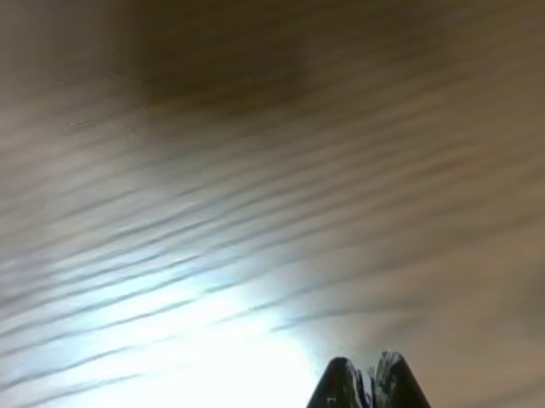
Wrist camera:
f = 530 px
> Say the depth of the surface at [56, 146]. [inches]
6.3
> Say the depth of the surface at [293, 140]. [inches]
6.6
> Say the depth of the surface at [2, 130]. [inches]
6.2
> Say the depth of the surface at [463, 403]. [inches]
7.7
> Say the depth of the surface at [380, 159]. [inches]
6.8
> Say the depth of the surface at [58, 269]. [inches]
6.5
